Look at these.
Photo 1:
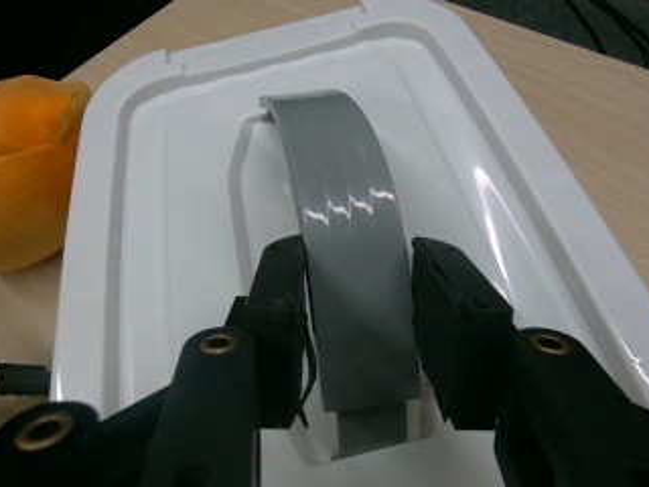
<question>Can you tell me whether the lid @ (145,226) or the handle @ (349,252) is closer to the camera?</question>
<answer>The handle.</answer>
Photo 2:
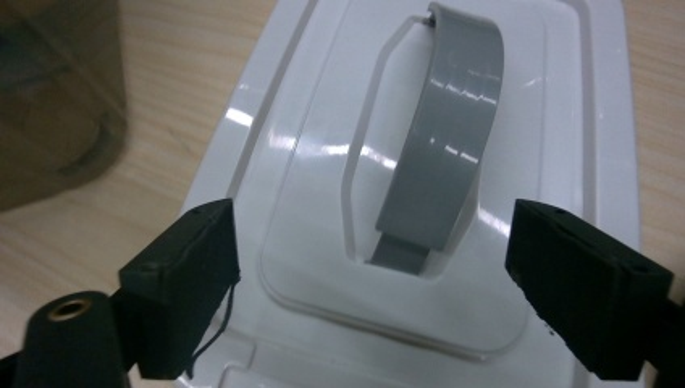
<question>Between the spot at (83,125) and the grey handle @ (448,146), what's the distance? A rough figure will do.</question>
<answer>Roughly 17cm.</answer>
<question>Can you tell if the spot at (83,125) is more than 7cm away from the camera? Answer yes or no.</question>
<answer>Yes.</answer>
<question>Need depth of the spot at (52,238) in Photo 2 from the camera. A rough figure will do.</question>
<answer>Roughly 15cm.</answer>
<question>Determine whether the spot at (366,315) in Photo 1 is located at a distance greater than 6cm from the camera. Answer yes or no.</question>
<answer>Yes.</answer>
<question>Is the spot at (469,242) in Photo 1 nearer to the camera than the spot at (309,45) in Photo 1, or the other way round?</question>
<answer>The spot at (469,242) in Photo 1.</answer>
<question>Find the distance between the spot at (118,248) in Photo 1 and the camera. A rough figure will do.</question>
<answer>Roughly 21cm.</answer>
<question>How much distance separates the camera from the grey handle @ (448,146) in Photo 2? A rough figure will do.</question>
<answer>Roughly 11cm.</answer>
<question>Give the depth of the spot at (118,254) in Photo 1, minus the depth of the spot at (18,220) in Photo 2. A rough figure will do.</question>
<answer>6cm.</answer>
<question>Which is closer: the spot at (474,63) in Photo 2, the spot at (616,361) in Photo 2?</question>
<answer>The spot at (616,361) in Photo 2.</answer>
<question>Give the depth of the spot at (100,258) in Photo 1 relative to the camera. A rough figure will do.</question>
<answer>Roughly 20cm.</answer>
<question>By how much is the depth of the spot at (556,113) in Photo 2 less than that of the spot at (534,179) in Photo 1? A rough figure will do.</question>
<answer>3cm.</answer>
